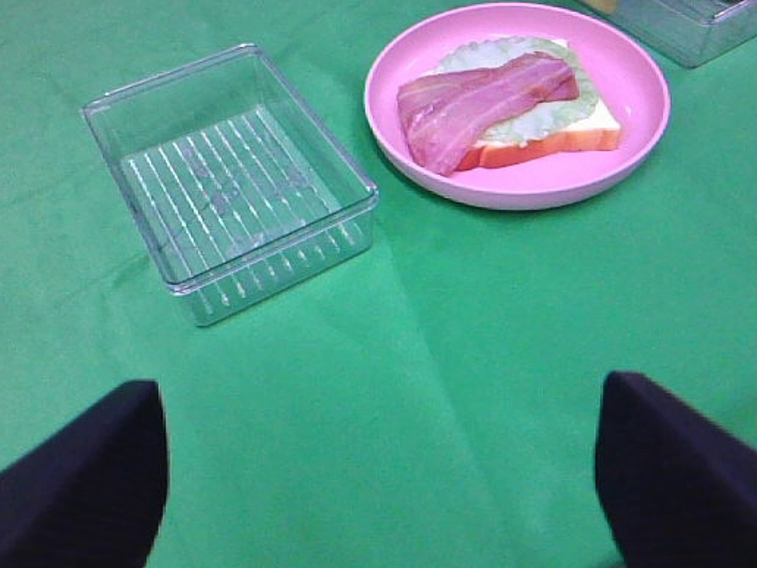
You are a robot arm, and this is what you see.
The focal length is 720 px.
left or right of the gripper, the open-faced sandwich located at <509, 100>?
Right.
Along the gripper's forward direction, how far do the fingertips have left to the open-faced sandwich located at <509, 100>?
Approx. 15.8 in.
